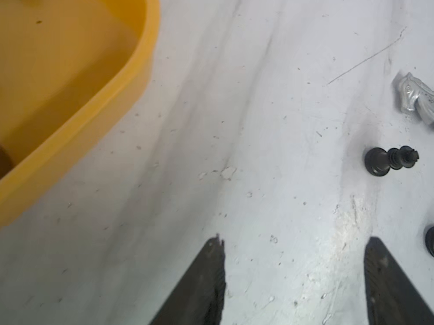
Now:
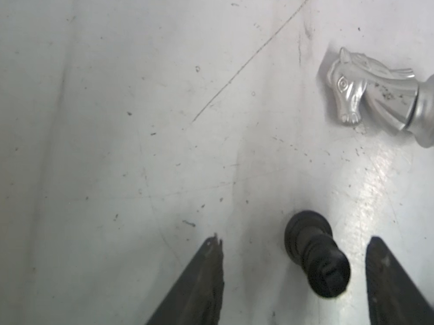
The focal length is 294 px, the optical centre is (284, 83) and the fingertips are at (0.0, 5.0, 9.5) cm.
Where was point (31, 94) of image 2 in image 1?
[254, 42]
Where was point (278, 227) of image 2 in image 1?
[361, 153]
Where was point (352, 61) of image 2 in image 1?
[414, 80]
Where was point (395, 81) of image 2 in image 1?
out of view
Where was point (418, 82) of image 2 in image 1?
out of view
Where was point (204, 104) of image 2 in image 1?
[335, 77]
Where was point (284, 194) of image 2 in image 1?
[367, 137]
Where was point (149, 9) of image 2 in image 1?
[315, 21]
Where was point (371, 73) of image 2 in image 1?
[423, 89]
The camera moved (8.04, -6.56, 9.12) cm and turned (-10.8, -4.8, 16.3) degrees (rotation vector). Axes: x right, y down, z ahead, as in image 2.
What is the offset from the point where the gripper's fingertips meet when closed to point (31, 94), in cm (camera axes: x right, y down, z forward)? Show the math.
Match in image 1: (254, 42)
Lens distortion: small
Corrected for the turn = (254, 42) rotated by (10.8, 4.8, -16.3) degrees = (259, -8)
Shift in x = 259 - 31 = 228 px
Pixels from centre = 259 - 284 = -25 px
Depth = (focal length · move right - pixels from centre · move ahead) / shift = (294 · 8.04 - (-25) · 9.12) / 228 = (2363.76 - (-228)) / 228 = 2591.76 / 228 = 11.4 cm
Right of the camera = (x - centre x) · depth / focal length = (31 - 284) · 11.4 / 294 = -9.8 cm
Down from the camera = (y - centre y) · depth / focal length = (94 - 83) · 11.4 / 294 = 0.4 cm
Offset = (right, down, depth) - fingertips = (-9.8, 0.4, 11.4) - (0.0, 5.0, 9.5) = (-9.8, -4.6, 1.9) cm
Is that point where the fingertips would close? no
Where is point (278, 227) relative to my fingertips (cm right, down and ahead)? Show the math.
Match in image 1: (361, 153)
Lens distortion: small
Corrected for the turn = (361, 153) rotated by (10.8, 4.8, -16.3) degrees = (395, 70)
Shift in y = 70 - 227 = -157 px
Pixels from centre = 70 - 83 = -13 px
Depth = (focal length · move down - pixels from centre · move ahead) / shift = (294 · (-6.56) - (-13) · 9.12) / (-157) = (-1928.64 - (-118.56)) / (-157) = -1810.08 / (-157) = 11.5 cm
Right of the camera ≈ -0.2 cm
Down from the camera ≈ 5.3 cm
Offset = (right, down, depth) - fingertips = (-0.2, 5.3, 11.5) - (0.0, 5.0, 9.5) = (-0.2, 0.3, 2.0) cm
Is that point where the fingertips would close? no
